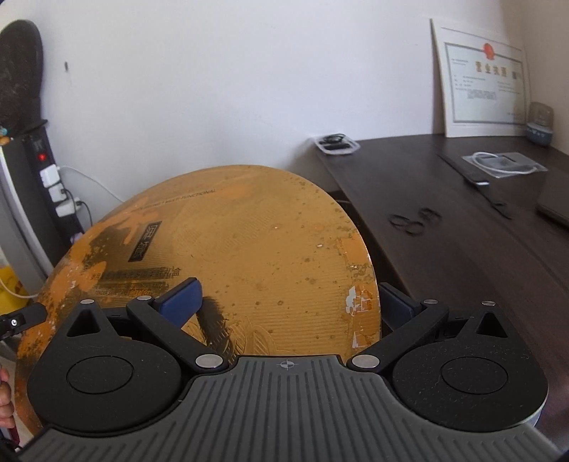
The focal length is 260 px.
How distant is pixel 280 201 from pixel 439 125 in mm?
656

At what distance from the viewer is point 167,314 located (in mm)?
97

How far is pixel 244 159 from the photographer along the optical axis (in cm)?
63.1

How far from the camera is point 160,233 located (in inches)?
7.71

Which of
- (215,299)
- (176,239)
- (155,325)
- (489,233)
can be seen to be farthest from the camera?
(489,233)

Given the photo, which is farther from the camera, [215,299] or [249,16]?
[249,16]

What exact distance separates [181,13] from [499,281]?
0.736 meters

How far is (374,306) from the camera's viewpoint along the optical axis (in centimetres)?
11.1

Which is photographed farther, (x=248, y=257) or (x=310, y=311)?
(x=248, y=257)

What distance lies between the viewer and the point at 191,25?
0.438 metres

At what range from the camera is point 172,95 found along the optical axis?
1.714 ft

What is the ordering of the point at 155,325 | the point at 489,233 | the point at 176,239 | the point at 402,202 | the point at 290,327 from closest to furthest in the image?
1. the point at 155,325
2. the point at 290,327
3. the point at 176,239
4. the point at 489,233
5. the point at 402,202

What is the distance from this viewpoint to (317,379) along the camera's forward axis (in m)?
0.052

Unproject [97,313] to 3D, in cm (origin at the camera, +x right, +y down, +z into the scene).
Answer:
(-6.7, 3.1, 7.1)

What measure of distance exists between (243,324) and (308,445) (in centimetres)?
9.2

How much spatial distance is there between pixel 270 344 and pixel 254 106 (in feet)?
1.857

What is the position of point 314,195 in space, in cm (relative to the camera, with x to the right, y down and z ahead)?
(1.6, -2.1, 17.9)

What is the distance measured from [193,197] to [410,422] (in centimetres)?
22.3

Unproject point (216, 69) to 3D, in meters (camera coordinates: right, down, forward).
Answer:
(-0.169, -0.354, 0.506)

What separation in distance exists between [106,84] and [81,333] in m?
0.684

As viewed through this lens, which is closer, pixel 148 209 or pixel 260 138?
pixel 148 209

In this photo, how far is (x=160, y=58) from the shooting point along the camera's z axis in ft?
1.536

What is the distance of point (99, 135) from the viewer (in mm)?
537
